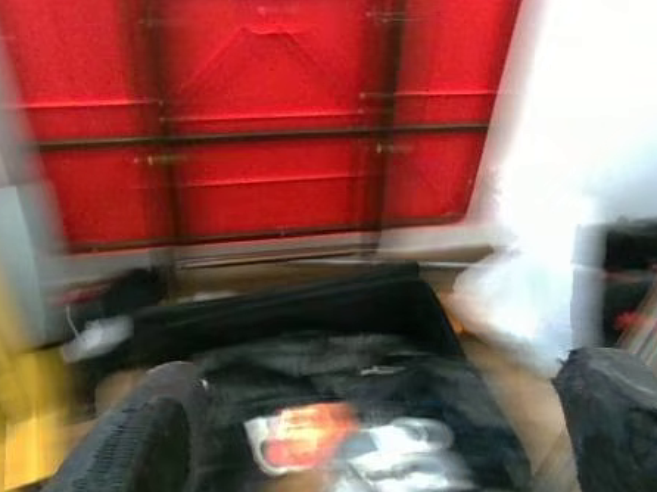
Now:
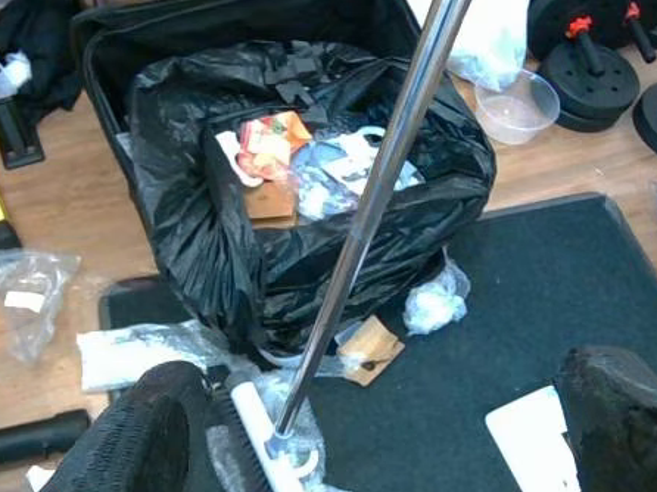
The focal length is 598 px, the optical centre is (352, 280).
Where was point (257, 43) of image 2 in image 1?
[301, 335]
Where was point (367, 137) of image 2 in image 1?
[401, 429]
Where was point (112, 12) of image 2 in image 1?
[168, 310]
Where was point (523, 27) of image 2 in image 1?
[567, 319]
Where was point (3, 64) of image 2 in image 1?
[80, 330]
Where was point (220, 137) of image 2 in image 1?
[249, 424]
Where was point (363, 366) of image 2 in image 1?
out of view
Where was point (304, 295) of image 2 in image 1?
out of view
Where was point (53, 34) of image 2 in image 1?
[130, 307]
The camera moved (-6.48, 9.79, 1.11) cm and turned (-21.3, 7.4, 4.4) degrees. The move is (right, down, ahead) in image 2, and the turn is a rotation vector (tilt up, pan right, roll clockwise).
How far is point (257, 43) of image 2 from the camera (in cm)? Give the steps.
Match in image 1: (301, 335)
Lens distortion: small
Corrected for the turn = (301, 335) rotated by (21.3, -7.4, -4.4) degrees = (214, 114)
Disparity in y = 114 - 43 = 71 px
Pixels from centre = 114 - 280 = -166 px
Depth = (focal length * move down - pixels from centre * move ahead) / disparity = (598 * 9.79 - (-166) * 1.11) / 71 = (5854.42 - (-184.26)) / 71 = 6038.68 / 71 = 85.1 cm
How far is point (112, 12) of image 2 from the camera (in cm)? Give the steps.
Match in image 1: (168, 310)
Lens distortion: small
Corrected for the turn = (168, 310) rotated by (21.3, -7.4, -4.4) degrees = (61, 95)
Disparity in y = 95 - 12 = 83 px
Pixels from centre = 95 - 280 = -185 px
Depth = (focal length * move down - pixels from centre * move ahead) / disparity = (598 * 9.79 - (-185) * 1.11) / 83 = (5854.42 - (-205.35)) / 83 = 6059.77 / 83 = 73.0 cm
